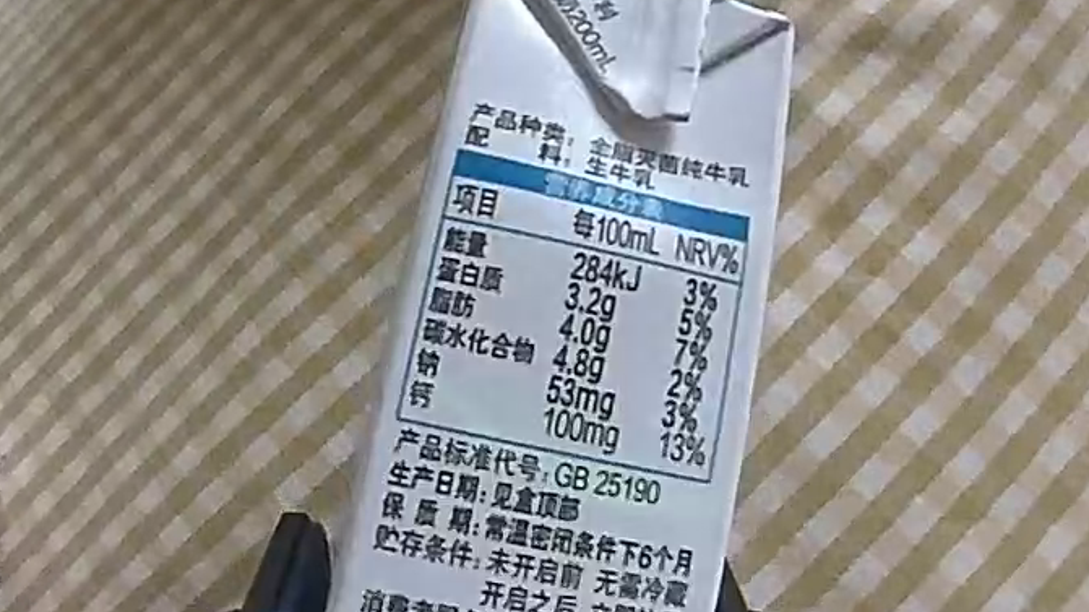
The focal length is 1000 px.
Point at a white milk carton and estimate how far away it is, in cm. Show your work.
Position in the image: (533, 543)
Endpoints: (370, 430), (732, 512)
Span in the image = sqrt((732 - 370)^2 + (512 - 430)^2) = 371 px
Actual span: about 3.7 cm
Distance from the camera = focal length * actual span / span in the image = 1000 * 3.7 / 371 = 10.0 cm
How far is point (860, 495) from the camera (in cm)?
15.2
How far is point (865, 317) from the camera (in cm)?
16.2
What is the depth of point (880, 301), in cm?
16.2
